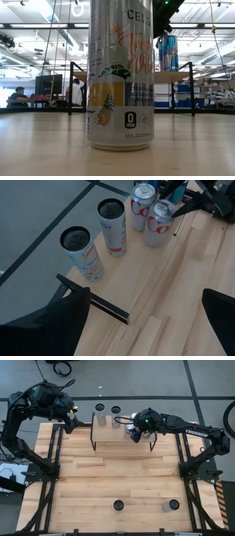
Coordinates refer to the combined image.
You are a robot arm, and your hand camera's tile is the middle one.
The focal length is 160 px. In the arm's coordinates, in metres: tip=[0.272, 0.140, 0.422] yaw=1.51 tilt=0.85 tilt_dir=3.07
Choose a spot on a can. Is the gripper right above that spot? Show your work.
Can: at (159, 221)
Spot straight below the gripper: (139, 342)
Offset right in the image ≈ 0.045 m
Offset up in the image ≈ 0.240 m
Image right, in the arm's axes = (cos(yaw), sin(yaw)) = (cos(1.51), sin(1.51)) = (0.061, 0.998)
Image up, in the arm's axes = (-sin(yaw), cos(yaw)) = (-0.998, 0.061)
Move = offset right × image right + offset up × image up = 0.045 × (0.061, 0.998) + 0.240 × (-0.998, 0.061) = (-0.237, 0.060) m
New position = tip + move = (0.272, 0.140) + (-0.237, 0.060) = (0.035, 0.200) m
Length of the move = √((-0.237)² + 0.060²) = 0.244 m
Lined up (within 0.02 m)? 0.244 ≥ 0.02, so no
